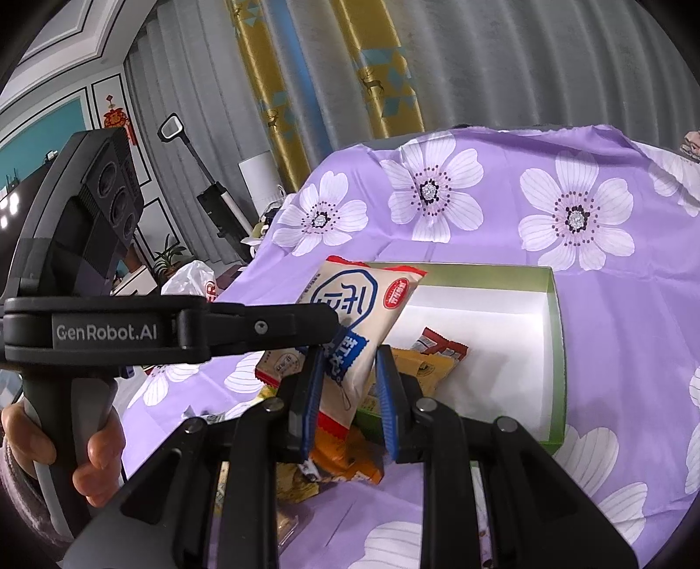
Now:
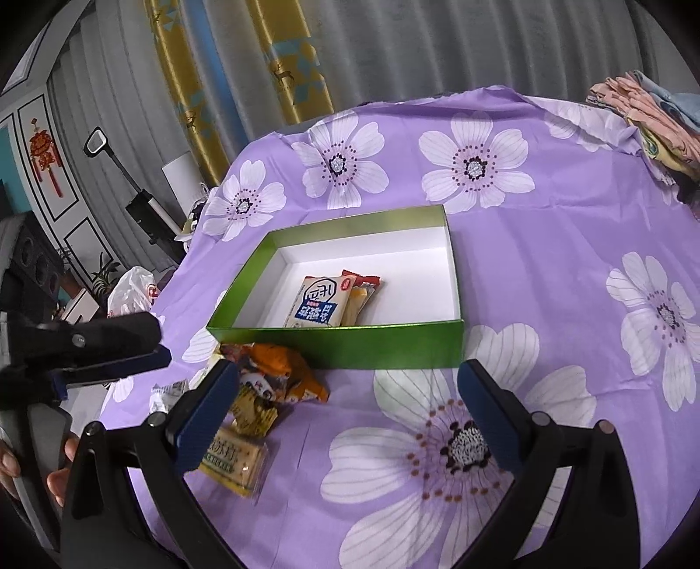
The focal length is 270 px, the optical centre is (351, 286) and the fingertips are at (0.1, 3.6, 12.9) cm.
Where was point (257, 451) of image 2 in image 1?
[286, 523]
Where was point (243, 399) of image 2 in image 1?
[283, 469]
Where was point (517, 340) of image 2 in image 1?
[598, 449]
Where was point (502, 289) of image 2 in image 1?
[593, 378]
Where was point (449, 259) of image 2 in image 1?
[545, 333]
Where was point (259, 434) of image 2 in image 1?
[292, 499]
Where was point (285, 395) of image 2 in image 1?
[333, 476]
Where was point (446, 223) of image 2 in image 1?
[551, 291]
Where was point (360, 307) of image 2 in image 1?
[441, 379]
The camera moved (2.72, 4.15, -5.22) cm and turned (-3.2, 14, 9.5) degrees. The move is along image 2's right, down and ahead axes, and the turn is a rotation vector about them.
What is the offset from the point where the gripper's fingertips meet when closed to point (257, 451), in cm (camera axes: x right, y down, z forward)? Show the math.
Match in image 1: (286, 523)
Lens distortion: too large to triangulate
Depth by eye ~ 19.6 cm
Right of the camera ~ -8.4 cm
Down from the camera ~ 14.7 cm
Offset = (right, down, depth) - fingertips = (-8.4, 14.7, 19.6) - (0.1, 3.6, 12.9) = (-8.5, 11.1, 6.7) cm
Between the fingers? no
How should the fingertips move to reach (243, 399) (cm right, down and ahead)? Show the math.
Match in image 1: (283, 469)
Lens distortion: too large to triangulate
Depth by eye ~ 21.7 cm
Right of the camera ~ -10.0 cm
Down from the camera ~ 10.4 cm
Offset = (right, down, depth) - fingertips = (-10.0, 10.4, 21.7) - (0.1, 3.6, 12.9) = (-10.1, 6.8, 8.8) cm
Between the fingers? no
